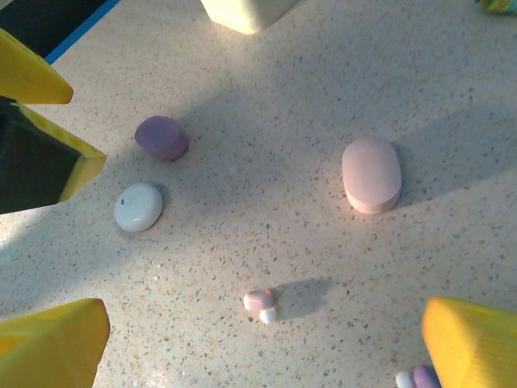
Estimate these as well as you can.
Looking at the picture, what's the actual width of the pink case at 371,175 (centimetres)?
4.0cm
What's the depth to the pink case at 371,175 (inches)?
9.0in
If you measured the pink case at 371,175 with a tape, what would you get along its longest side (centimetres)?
6.0cm
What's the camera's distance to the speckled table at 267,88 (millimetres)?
344mm
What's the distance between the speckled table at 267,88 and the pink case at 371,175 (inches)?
6.7in
